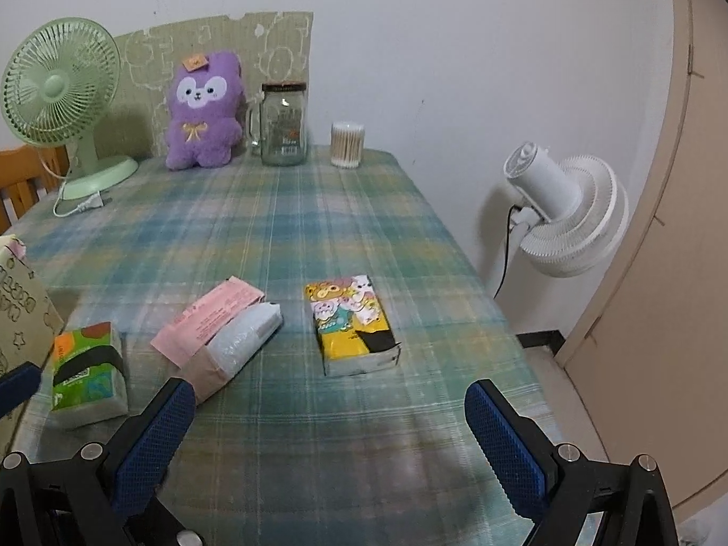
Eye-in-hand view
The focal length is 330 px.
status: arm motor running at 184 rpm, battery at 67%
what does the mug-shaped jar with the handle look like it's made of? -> it looks like it's made of clear glass.
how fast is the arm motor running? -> the arm motor is running at 184 rpm.
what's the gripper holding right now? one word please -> nothing
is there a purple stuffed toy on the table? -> yes, there's a purple plush toy sitting toward the back of the table.
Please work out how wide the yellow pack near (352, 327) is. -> About 51 mm, judging by the image.
